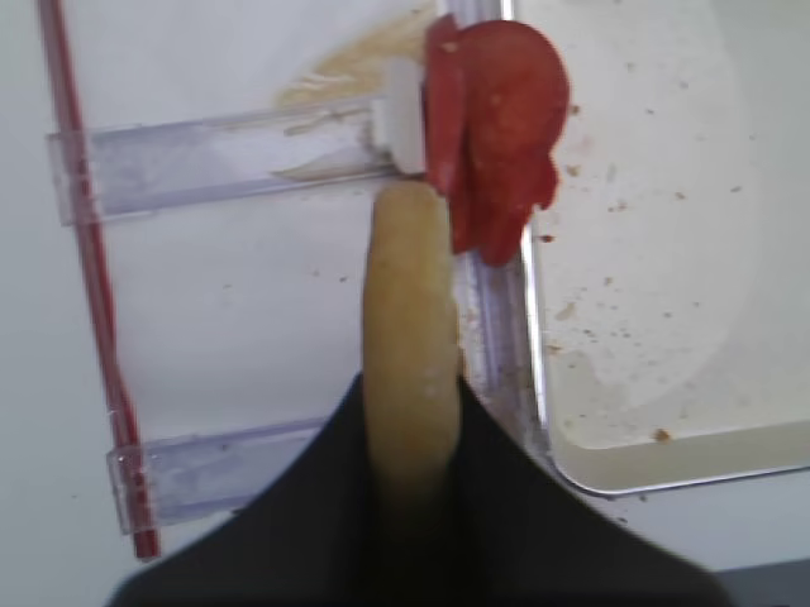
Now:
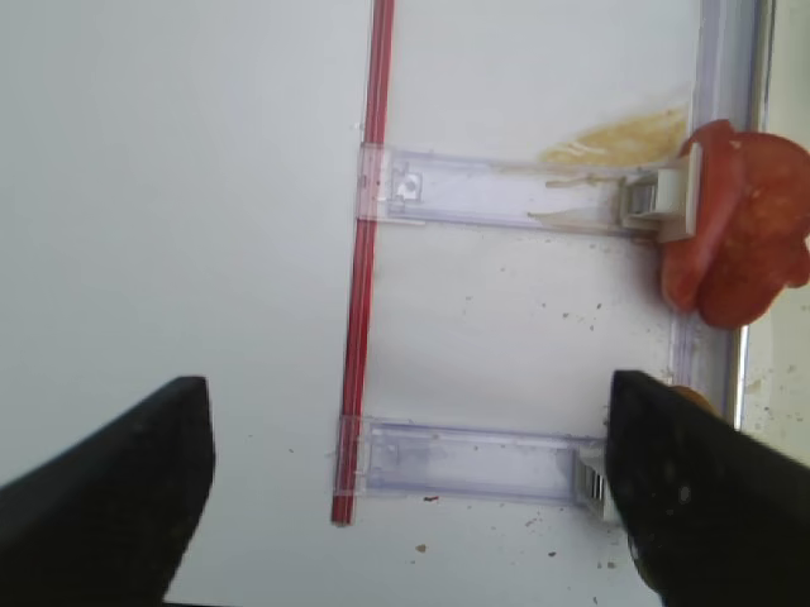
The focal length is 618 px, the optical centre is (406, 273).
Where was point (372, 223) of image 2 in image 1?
[91, 226]
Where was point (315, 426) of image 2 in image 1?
[91, 464]
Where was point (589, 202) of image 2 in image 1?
[339, 144]
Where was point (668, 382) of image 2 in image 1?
[474, 330]
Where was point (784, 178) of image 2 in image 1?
[519, 75]
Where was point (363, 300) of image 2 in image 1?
[106, 313]
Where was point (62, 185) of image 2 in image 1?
out of view
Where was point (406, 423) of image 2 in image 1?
[192, 438]
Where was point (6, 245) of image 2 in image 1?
out of view
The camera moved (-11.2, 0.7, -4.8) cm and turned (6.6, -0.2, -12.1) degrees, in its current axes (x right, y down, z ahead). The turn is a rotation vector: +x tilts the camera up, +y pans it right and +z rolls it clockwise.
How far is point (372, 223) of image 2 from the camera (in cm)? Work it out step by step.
Same point in image 1: (91, 226)
Lens distortion: small
Corrected for the turn = (91, 226) rotated by (-6.6, 0.2, 12.1) degrees = (105, 233)
Parallax in x = 105 - 372 = -267 px
Pixels from centre = 105 - 406 = -301 px
Depth = (focal length × move right - pixels from centre × move ahead) / parallax = (618 × (-11.2) - (-301) × (-4.8)) / (-267) = (-6921.6 - 1444.8) / (-267) = -8366.4 / (-267) = 31.3 cm
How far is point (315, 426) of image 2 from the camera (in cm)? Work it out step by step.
Same point in image 1: (91, 464)
Lens distortion: small
Corrected for the turn = (91, 464) rotated by (-6.6, 0.2, 12.1) degrees = (40, 470)
Parallax in x = 40 - 315 = -275 px
Pixels from centre = 40 - 406 = -366 px
Depth = (focal length × move right - pixels from centre × move ahead) / parallax = (618 × (-11.2) - (-366) × (-4.8)) / (-275) = (-6921.6 - 1756.8) / (-275) = -8678.4 / (-275) = 31.6 cm
